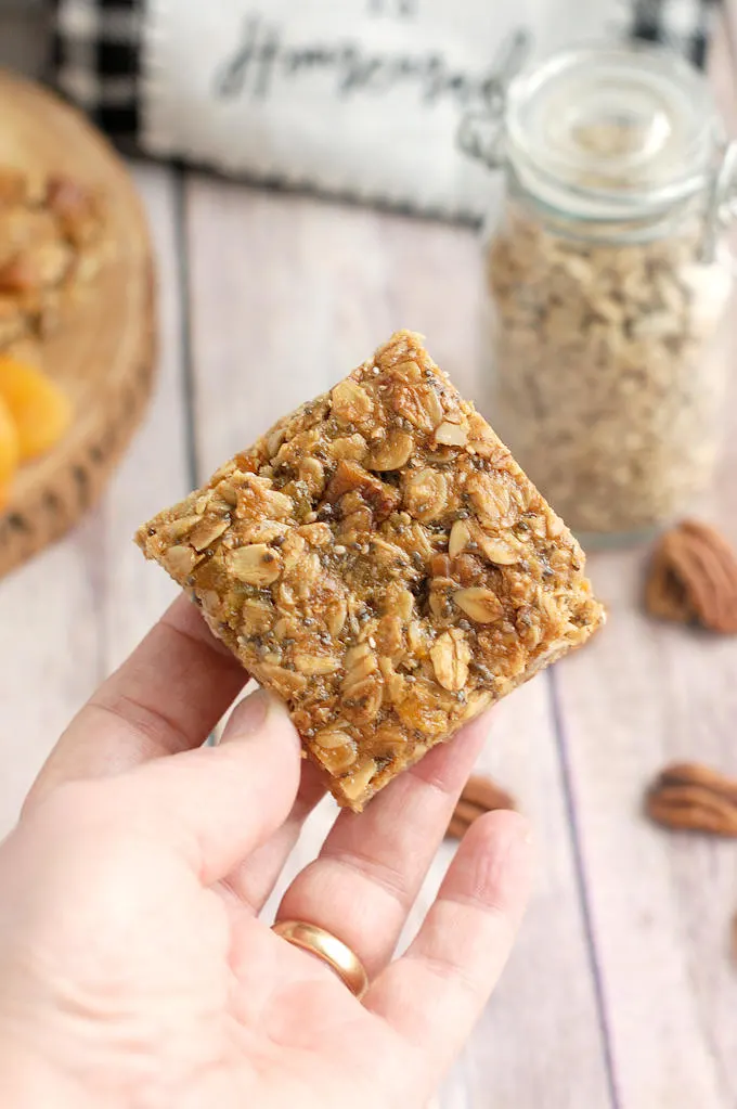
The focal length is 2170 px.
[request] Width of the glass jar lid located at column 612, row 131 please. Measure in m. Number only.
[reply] 0.051
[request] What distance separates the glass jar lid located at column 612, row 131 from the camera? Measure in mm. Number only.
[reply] 520
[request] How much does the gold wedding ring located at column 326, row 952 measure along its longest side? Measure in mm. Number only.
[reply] 22
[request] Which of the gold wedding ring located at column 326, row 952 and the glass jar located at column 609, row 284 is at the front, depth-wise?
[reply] gold wedding ring
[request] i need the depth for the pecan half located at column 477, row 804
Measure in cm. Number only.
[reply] 52.5
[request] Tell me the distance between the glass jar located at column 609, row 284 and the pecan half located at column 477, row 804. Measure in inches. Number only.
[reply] 5.1
